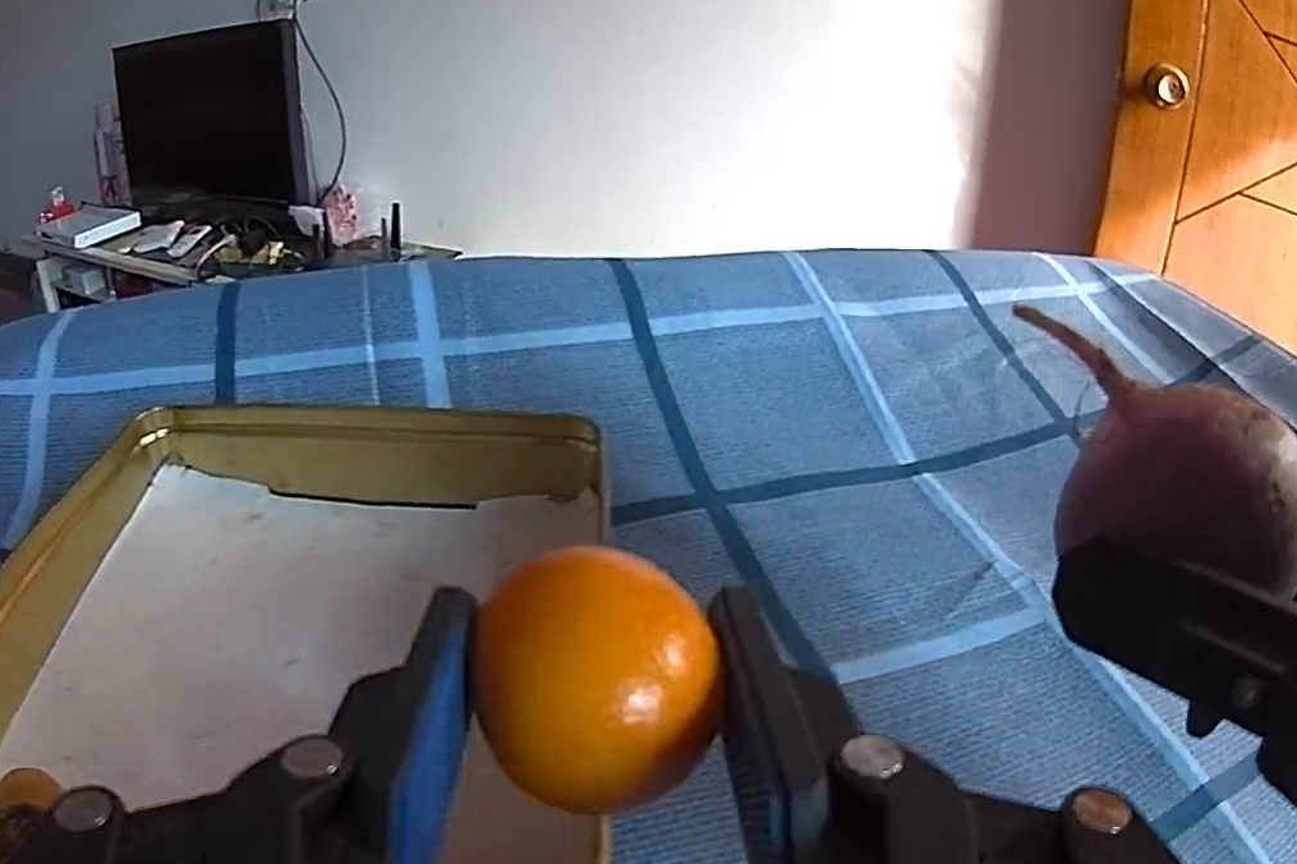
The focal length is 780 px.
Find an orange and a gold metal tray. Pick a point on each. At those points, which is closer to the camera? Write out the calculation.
Orange: pixel (597, 666), depth ~ 9.4 cm
Gold metal tray: pixel (320, 446), depth ~ 30.4 cm
Depths: 9.4 < 30.4
Closer: orange
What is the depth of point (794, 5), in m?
1.14
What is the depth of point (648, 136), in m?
1.37
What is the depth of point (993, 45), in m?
1.01
